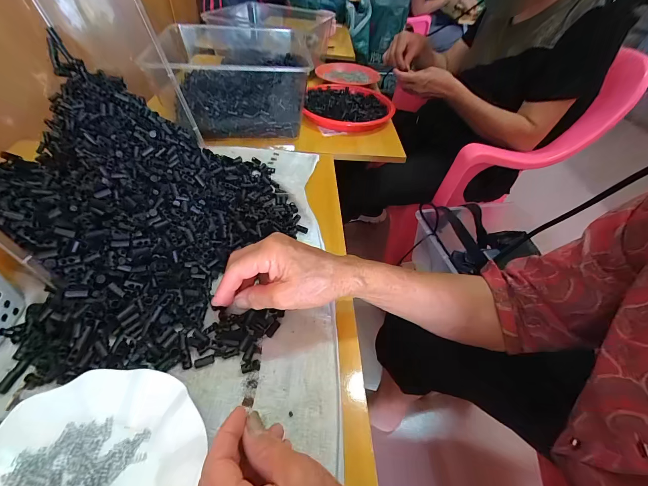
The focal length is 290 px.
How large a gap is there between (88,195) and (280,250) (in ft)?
0.845

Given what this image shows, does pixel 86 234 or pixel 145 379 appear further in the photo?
pixel 86 234

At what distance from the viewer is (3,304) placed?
291 millimetres

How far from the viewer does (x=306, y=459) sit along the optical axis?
7.83 inches

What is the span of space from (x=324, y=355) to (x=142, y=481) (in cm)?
18.0

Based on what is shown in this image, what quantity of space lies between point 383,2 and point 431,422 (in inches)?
80.20

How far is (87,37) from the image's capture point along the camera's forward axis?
544 mm

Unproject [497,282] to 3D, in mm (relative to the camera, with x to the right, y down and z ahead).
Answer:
(196, 44, 328)

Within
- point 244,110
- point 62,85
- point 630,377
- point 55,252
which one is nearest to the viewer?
point 630,377

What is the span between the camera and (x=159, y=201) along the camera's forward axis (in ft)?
1.244

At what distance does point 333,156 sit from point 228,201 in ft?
0.882

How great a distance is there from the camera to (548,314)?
11.78 inches

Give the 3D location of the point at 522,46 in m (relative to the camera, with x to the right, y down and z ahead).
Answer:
(0.467, -0.463, 0.686)

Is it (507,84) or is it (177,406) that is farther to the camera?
(507,84)

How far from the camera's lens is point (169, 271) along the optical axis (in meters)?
0.349

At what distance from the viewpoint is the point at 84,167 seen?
0.390 m

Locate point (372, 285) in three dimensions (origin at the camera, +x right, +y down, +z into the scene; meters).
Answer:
(0.048, 0.042, 0.290)

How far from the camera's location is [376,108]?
2.422 ft

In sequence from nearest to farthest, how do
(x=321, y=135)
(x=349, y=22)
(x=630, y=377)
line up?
(x=630, y=377) → (x=321, y=135) → (x=349, y=22)

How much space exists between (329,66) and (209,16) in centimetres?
36.2

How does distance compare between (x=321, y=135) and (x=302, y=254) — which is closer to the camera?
(x=302, y=254)

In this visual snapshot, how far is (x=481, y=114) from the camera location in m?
0.713

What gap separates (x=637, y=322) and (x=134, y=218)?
19.30 inches
